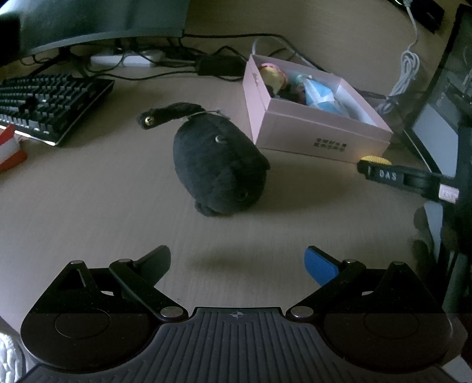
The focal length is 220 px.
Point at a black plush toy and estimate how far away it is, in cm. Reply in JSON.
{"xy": [218, 168], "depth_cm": 15.7}
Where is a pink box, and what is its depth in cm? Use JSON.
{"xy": [318, 135], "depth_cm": 25.5}
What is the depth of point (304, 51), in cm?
40.1
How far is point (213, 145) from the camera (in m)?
0.157
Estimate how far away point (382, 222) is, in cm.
23.3
